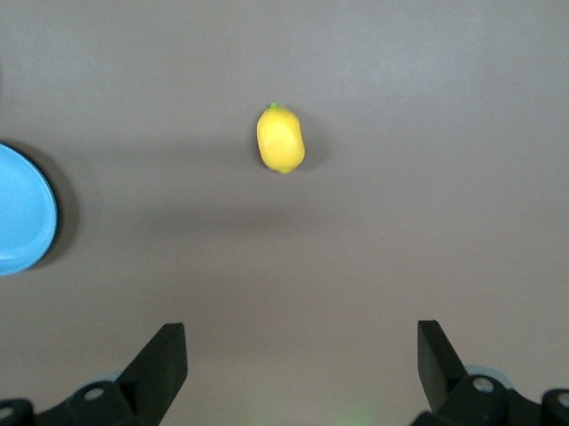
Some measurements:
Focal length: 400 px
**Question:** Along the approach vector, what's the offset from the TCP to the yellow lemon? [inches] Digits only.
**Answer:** 13.7

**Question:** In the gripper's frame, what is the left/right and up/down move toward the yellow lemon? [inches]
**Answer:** 1.8 to the left, 2.5 up

